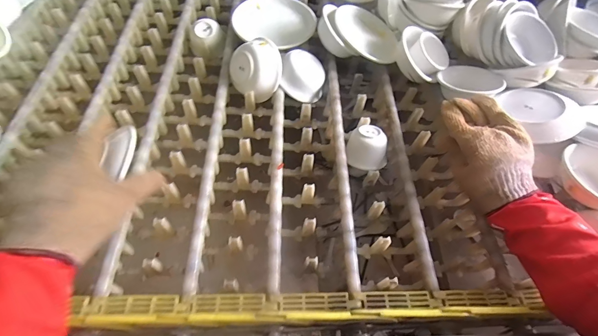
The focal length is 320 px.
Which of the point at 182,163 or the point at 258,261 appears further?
the point at 182,163

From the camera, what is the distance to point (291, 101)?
59.9 cm

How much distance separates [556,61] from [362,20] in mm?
352

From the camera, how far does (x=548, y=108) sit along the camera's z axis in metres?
0.50

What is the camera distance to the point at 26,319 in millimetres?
255

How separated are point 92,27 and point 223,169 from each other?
0.46 m

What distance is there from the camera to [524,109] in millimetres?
511

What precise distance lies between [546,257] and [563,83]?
376 millimetres

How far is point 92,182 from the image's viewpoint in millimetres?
326

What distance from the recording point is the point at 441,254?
0.72 meters

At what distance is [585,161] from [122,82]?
814mm

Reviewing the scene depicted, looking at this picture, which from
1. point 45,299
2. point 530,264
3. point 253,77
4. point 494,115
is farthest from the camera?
point 253,77

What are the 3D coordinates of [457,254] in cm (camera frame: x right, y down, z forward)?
(35.2, 19.1, 69.8)

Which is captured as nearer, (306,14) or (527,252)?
(527,252)

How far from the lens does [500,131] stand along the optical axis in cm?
44.1

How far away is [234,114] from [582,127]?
0.58 metres

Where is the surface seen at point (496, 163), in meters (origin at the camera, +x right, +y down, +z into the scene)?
(0.264, -0.006, 0.417)

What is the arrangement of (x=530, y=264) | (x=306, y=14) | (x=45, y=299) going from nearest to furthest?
(x=45, y=299) → (x=530, y=264) → (x=306, y=14)

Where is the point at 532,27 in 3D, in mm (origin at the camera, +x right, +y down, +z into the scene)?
(429, -259, 567)

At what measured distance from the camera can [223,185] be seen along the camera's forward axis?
518mm

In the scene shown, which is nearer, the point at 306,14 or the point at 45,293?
the point at 45,293

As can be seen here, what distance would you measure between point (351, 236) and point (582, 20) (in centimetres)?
62.3

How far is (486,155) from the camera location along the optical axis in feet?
1.38
